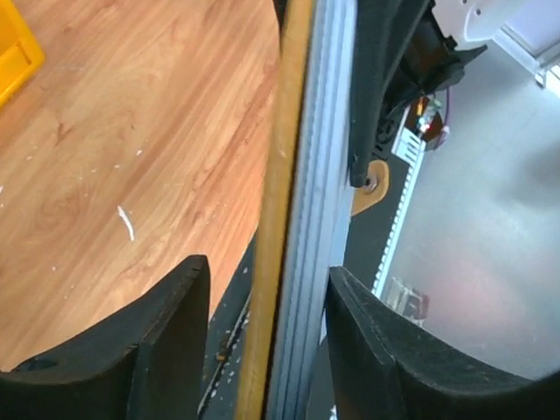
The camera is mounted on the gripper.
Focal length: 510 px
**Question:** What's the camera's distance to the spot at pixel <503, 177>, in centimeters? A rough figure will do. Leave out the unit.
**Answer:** 73

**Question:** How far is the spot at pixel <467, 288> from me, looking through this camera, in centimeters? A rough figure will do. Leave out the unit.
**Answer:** 62

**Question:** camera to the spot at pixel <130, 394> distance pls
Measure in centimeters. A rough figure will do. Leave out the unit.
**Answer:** 7

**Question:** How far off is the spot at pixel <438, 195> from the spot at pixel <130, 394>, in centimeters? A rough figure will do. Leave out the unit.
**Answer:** 62

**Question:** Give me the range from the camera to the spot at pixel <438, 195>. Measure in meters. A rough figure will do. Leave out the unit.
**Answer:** 0.65

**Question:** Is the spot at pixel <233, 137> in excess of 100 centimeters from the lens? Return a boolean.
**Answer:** false

